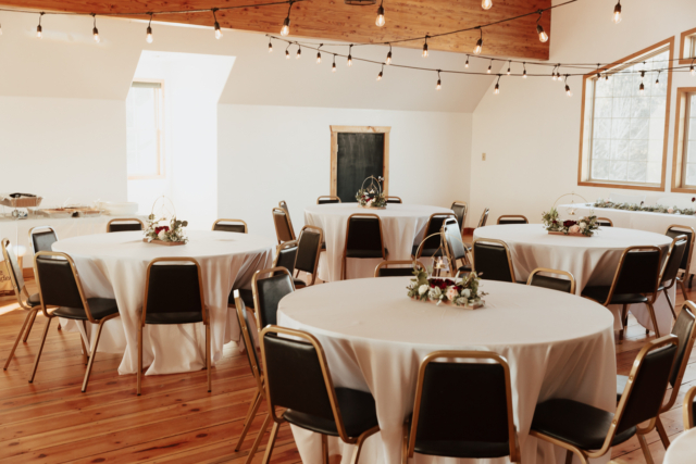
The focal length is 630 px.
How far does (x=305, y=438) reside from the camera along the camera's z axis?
120 inches

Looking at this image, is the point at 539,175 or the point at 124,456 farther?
the point at 539,175

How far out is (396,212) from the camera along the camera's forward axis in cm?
730

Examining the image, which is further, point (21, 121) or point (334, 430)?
point (21, 121)

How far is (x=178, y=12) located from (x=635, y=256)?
16.6ft

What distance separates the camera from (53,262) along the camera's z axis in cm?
417

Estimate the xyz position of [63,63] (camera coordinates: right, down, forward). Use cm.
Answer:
(-351, -208, 777)

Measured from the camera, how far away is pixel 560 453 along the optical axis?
2990mm

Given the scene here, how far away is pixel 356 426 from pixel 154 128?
32.0 ft

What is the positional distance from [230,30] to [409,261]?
4987mm

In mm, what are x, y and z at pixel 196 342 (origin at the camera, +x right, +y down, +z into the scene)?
(-1132, 828, 4703)

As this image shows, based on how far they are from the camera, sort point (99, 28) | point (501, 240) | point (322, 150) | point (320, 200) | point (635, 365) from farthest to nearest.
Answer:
point (322, 150)
point (320, 200)
point (99, 28)
point (501, 240)
point (635, 365)

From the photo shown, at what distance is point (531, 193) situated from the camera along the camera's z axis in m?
11.4

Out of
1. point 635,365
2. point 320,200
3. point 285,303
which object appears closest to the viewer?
point 635,365

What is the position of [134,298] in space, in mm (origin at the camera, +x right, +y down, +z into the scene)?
(-1481, 460, 4367)

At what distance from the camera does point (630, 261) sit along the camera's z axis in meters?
4.74

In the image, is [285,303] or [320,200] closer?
[285,303]

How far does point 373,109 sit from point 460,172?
237 centimetres

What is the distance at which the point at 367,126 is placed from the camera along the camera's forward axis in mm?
11203

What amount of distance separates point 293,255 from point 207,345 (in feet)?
3.08

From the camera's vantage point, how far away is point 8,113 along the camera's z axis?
782 centimetres

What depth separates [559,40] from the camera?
10664 mm

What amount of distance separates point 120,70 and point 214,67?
1559 millimetres
